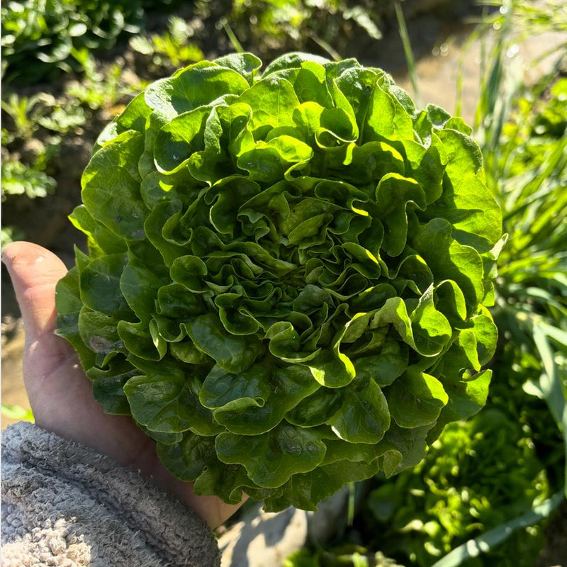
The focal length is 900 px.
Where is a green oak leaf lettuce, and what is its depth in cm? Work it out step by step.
Pixel: (283, 273)
Endpoints: (234, 57), (333, 490)
Size in pixels = sqrt((333 - 234)^2 + (490 - 57)^2) = 444 px
Actual size: about 23.1 cm
Depth = focal length * actual size / size in pixels = 900 * 23.1 / 444 = 46.8 cm
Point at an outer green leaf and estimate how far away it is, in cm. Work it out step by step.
Pixel: (273, 453)
Endpoints: (217, 453), (324, 453)
Size in pixels = 324 - 217 = 107 px
Actual size: about 5.6 cm
Depth = focal length * actual size / size in pixels = 900 * 5.6 / 107 = 47.1 cm
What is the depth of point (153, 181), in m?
0.46
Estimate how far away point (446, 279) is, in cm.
46.8
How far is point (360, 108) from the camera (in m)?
0.47
